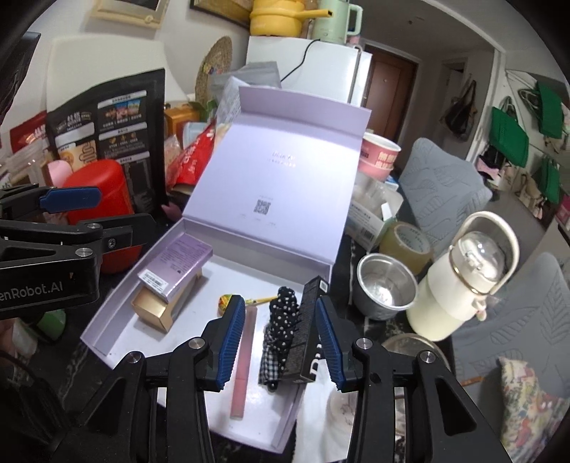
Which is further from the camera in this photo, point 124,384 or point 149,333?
point 149,333

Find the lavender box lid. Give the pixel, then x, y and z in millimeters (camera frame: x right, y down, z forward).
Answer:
(285,171), at (7, -102, 302)

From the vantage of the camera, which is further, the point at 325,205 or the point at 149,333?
the point at 325,205

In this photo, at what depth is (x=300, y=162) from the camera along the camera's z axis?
1.003 ft

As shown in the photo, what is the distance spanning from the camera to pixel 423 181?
22.77 inches

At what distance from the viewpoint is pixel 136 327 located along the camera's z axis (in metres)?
0.214

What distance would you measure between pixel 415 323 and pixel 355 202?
0.757 feet

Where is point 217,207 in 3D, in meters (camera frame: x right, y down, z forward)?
(-0.087, -0.050, 0.293)

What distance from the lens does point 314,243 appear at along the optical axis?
0.273 meters

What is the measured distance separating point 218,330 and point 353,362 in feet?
0.191

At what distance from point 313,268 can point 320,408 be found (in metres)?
0.173

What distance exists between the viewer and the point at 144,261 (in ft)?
0.760

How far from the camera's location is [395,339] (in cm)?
14.3

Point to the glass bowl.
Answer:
(403,344)

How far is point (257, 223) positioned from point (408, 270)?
0.228 metres

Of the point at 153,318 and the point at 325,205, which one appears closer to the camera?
the point at 153,318

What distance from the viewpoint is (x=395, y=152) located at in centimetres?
34.4

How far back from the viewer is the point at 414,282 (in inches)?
10.40

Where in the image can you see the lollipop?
(225,301)

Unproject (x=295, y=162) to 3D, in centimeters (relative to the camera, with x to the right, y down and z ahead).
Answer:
(2.2, -11.8, 30.6)
